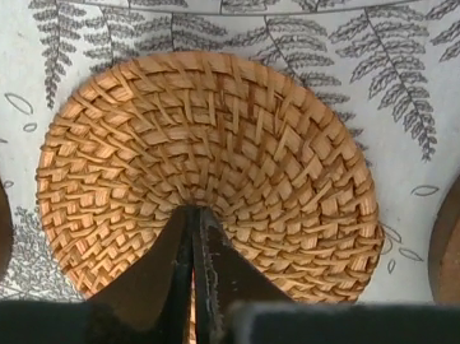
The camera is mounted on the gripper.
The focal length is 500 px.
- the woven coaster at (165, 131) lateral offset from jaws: left 0.3 in
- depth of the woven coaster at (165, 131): 5.6 in
